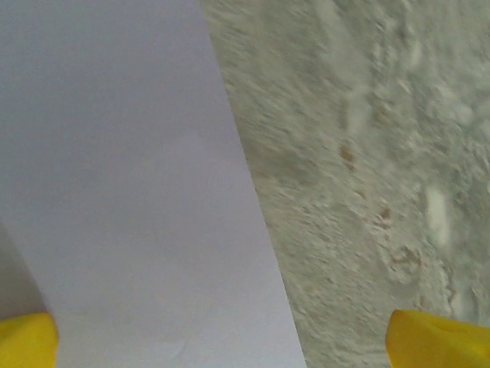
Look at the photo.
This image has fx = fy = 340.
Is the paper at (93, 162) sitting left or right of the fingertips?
Left
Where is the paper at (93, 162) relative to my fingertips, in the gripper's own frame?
Left by 0.033 m, up by 0.043 m and forward by 0.016 m
